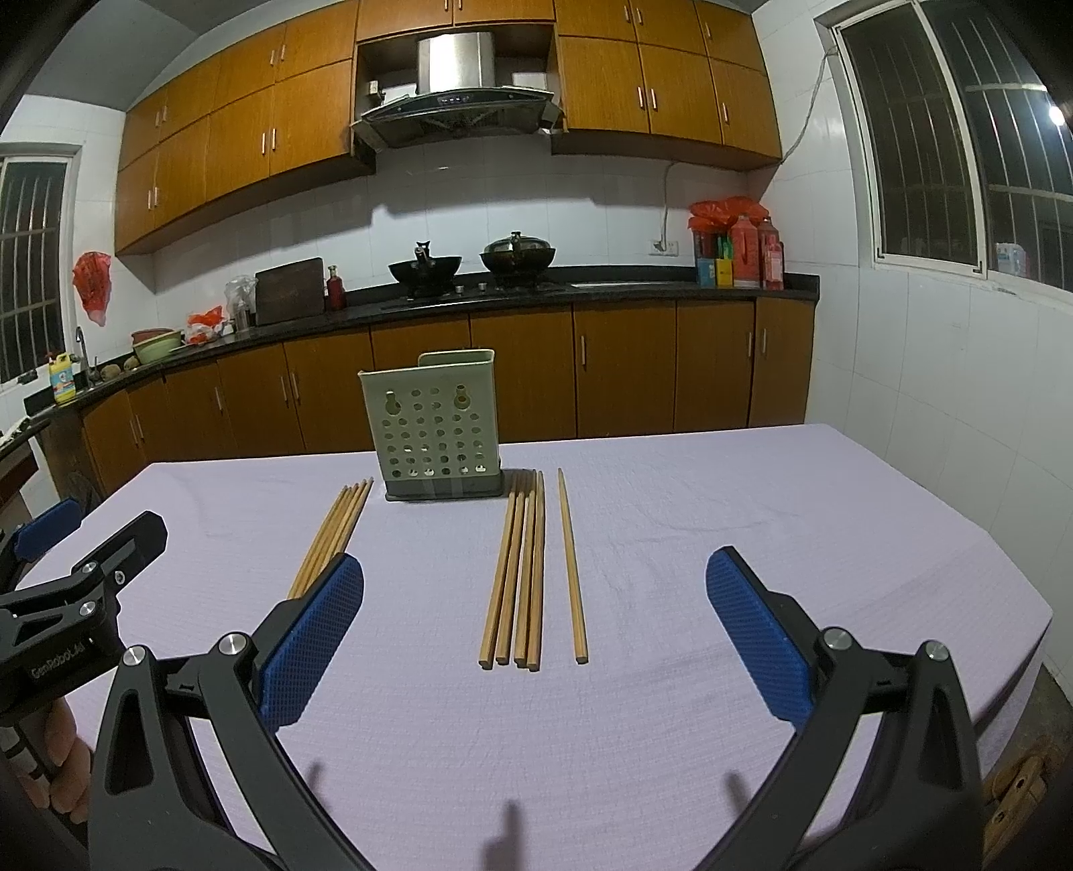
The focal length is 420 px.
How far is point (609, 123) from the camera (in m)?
1.387
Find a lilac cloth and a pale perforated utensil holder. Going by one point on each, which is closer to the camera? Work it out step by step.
Lilac cloth: pixel (624, 760), depth ≈ 16.2 cm
Pale perforated utensil holder: pixel (430, 413), depth ≈ 39.6 cm
Compare the depths: 16.2 < 39.6
Closer: lilac cloth
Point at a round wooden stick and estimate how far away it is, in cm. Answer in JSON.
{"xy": [530, 509], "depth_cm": 40.2}
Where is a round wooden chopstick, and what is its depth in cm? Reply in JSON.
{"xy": [564, 503], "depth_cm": 41.6}
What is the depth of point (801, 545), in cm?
31.0
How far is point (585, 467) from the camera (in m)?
0.487
